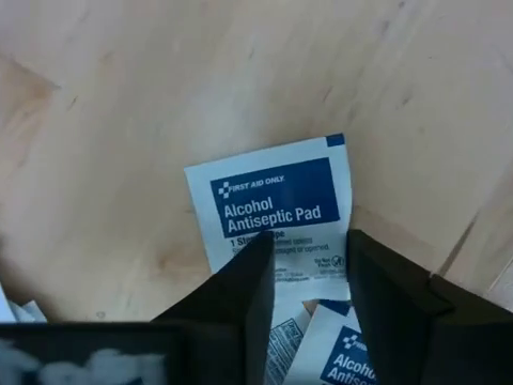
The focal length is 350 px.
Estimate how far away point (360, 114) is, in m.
0.089
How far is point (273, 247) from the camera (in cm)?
9.3
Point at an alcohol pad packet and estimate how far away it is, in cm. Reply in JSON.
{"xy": [269, 209], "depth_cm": 9.4}
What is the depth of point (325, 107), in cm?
8.9
